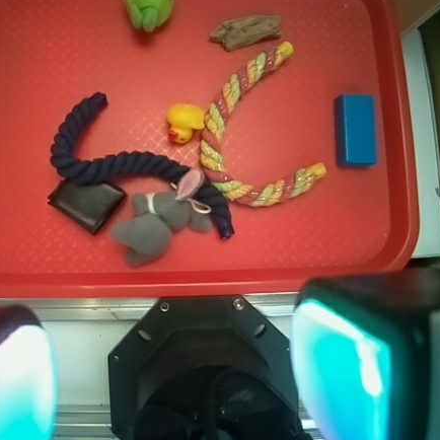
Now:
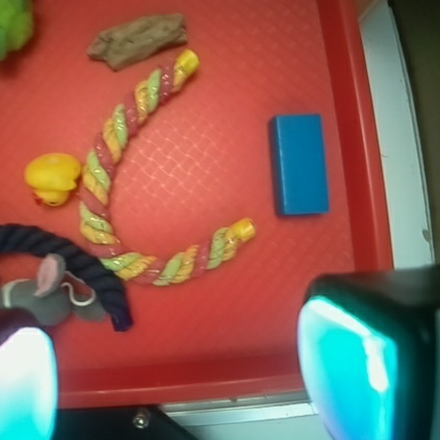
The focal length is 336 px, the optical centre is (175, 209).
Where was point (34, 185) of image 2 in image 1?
[176, 122]
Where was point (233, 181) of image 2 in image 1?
[308, 139]
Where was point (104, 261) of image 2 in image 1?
[218, 184]
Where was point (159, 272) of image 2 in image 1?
[258, 194]
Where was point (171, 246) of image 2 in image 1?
[264, 179]
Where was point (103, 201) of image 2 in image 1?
[220, 141]
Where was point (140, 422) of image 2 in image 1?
[237, 305]
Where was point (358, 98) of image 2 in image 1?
[398, 88]
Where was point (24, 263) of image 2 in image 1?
[155, 182]
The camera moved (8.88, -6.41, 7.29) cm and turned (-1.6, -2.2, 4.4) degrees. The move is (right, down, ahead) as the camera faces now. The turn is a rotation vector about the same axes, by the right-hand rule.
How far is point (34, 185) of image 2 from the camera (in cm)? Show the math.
Match in image 1: (176, 122)
Lens distortion: small
Corrected for the turn = (176, 122) rotated by (1.6, 2.2, -4.4) degrees = (182, 112)
Parallax in x = 182 - 34 = 148 px
Pixels from centre = 182 - 175 = 7 px
Depth = (focal length * move right - pixels from centre * move ahead) / parallax = (336 * 8.88 - 7 * 7.29) / 148 = (2983.68 - 51.03) / 148 = 2932.65 / 148 = 19.8 cm
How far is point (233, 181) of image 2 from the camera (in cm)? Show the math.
Match in image 1: (308, 139)
Lens distortion: small
Corrected for the turn = (308, 139) rotated by (1.6, 2.2, -4.4) degrees = (318, 117)
Parallax in x = 318 - 233 = 85 px
Pixels from centre = 318 - 175 = 143 px
Depth = (focal length * move right - pixels from centre * move ahead) / parallax = (336 * 8.88 - 143 * 7.29) / 85 = (2983.68 - 1042.47) / 85 = 1941.21 / 85 = 22.8 cm
